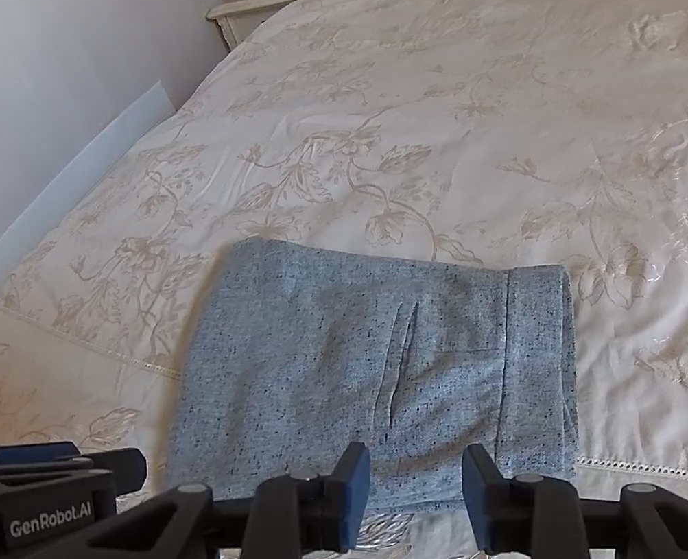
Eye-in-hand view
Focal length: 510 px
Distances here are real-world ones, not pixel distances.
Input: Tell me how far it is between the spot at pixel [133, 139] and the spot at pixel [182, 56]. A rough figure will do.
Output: 0.40 meters.
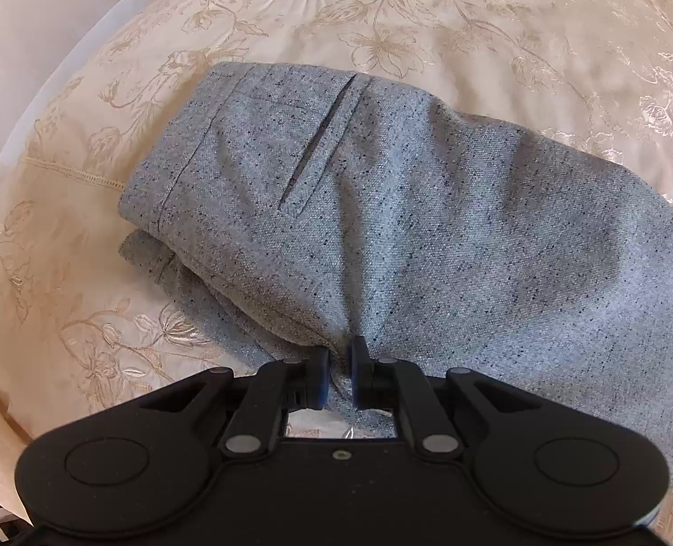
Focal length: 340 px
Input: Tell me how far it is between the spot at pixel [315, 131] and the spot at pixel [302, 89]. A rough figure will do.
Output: 0.04 meters.
